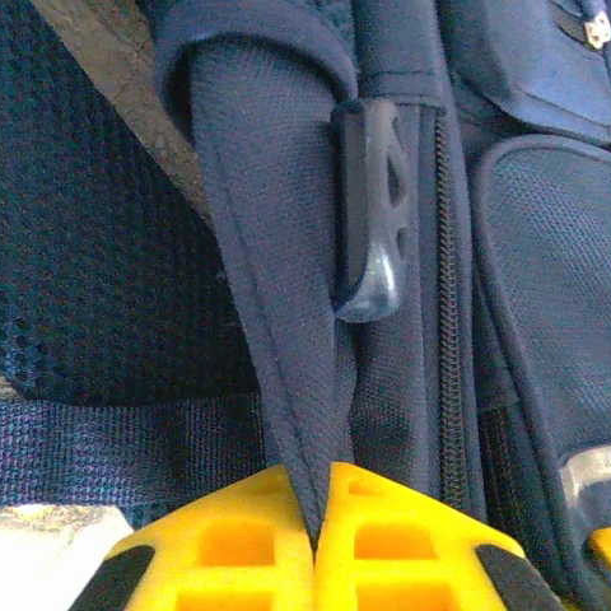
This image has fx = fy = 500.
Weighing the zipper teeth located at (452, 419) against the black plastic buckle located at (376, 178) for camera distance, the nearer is the black plastic buckle.
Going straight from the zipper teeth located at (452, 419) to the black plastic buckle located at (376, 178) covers 5.7 centimeters.
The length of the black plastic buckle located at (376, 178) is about 3.6 centimeters.
